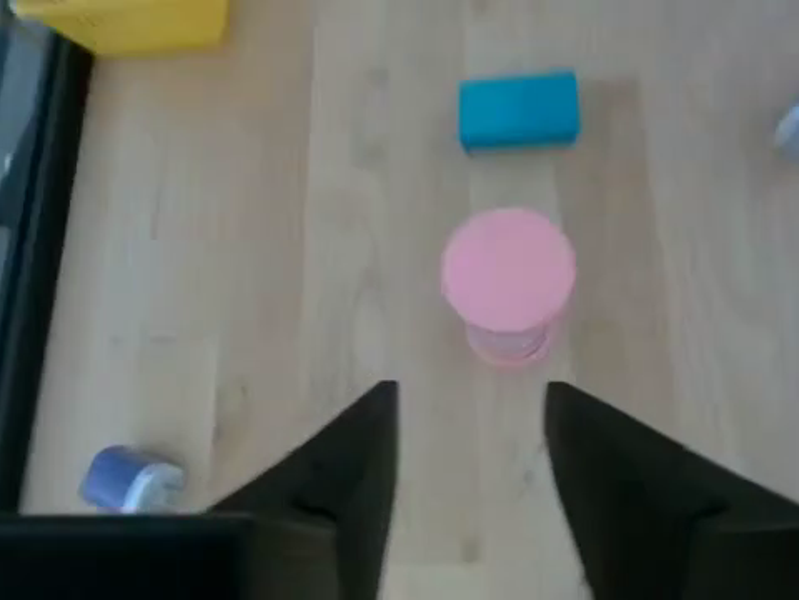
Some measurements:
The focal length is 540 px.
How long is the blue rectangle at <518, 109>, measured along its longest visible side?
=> 6.0 cm
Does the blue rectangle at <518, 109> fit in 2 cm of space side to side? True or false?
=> false
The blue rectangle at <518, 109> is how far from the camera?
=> 28.0 cm
